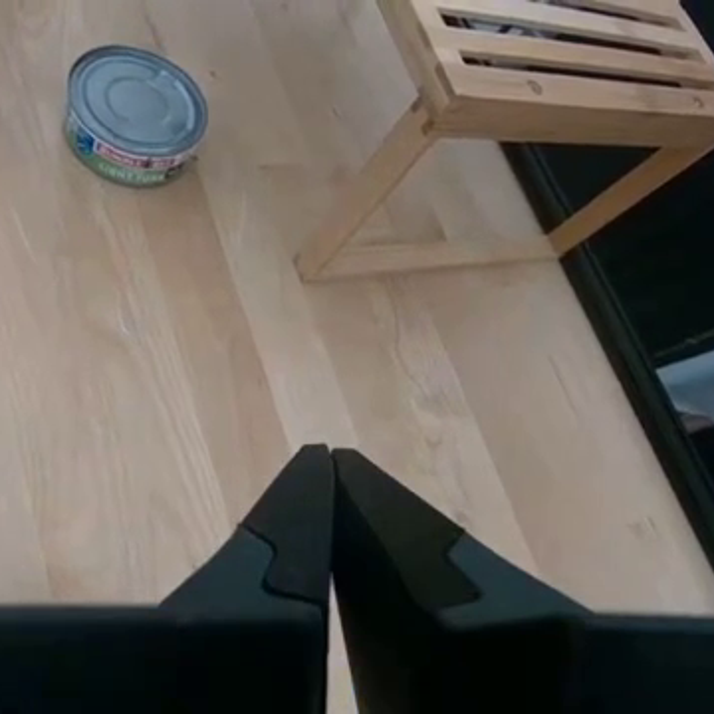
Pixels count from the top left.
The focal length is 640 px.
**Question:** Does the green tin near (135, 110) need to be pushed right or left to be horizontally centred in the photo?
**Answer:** right

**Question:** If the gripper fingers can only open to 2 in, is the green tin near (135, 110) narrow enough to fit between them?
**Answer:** no

